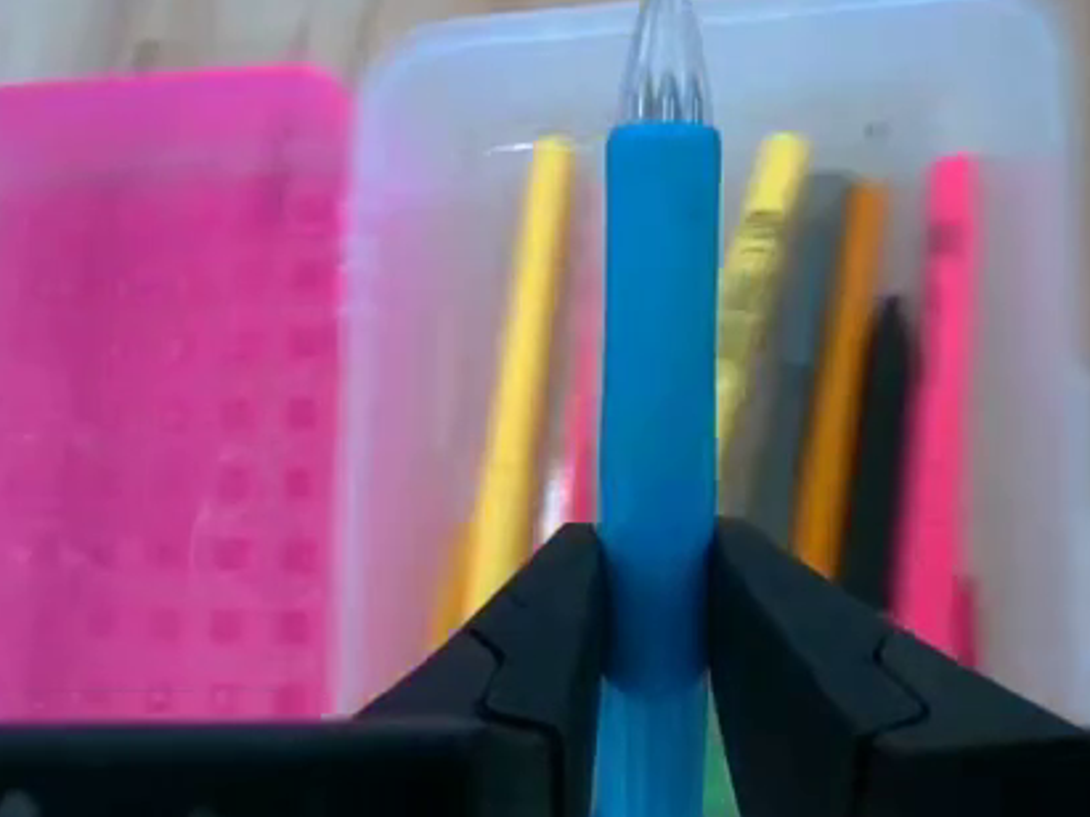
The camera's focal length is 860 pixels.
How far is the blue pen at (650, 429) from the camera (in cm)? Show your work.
Actual span ~ 1.2 cm
Opposite edges: (600, 428), (714, 431)
Span in the image = sqrt((714 - 600)**2 + (431 - 428)**2) = 114 px
Distance = focal length * actual span / span in the image = 860 * 1.2 / 114 = 9.1 cm
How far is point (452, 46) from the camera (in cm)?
17.1
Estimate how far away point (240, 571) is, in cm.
20.3
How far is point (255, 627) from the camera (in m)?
0.200
